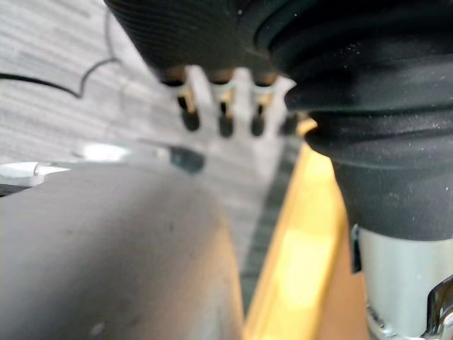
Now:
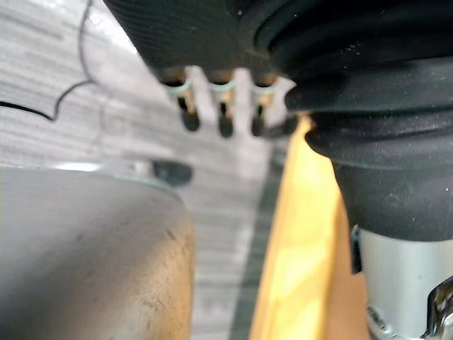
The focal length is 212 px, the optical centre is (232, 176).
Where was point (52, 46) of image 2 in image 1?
[79, 23]
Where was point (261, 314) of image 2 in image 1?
[259, 304]
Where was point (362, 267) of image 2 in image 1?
on the gripper
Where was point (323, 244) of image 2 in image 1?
[327, 243]
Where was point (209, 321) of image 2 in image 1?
hidden
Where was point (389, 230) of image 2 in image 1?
on the gripper
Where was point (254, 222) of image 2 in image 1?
[260, 215]
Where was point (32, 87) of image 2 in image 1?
[58, 63]
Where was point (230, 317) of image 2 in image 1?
hidden
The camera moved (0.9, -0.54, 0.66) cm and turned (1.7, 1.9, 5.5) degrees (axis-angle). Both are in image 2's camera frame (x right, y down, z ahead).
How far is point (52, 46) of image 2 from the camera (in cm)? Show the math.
Same point in image 1: (79, 23)
Lens distortion: small
Corrected for the turn = (79, 23) rotated by (-1.7, -1.9, -5.5) degrees = (57, 44)
Disparity in x = 57 − 52 = 5 px, too small to triangulate
Depth by eye ≈ 44.5 cm
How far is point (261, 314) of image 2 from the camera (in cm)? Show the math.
Same point in image 1: (259, 304)
Lens distortion: small
Corrected for the turn = (259, 304) rotated by (-1.7, -1.9, -5.5) degrees = (265, 309)
Disparity in y = 309 − 314 = -5 px, too small to triangulate
Depth by eye ≈ 46.5 cm
